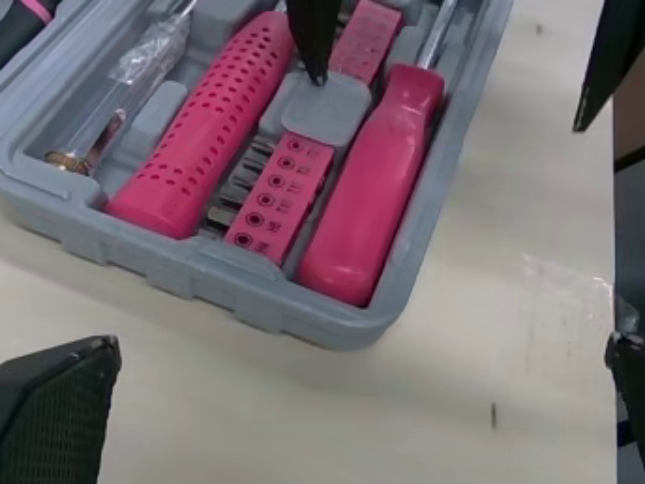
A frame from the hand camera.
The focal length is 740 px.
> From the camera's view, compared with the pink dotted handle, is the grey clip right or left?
Right
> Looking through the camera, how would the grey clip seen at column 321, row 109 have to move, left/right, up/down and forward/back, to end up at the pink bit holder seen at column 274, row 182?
Left 1.3 cm, down 2.3 cm, back 1.5 cm
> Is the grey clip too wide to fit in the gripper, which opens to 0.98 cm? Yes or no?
Yes
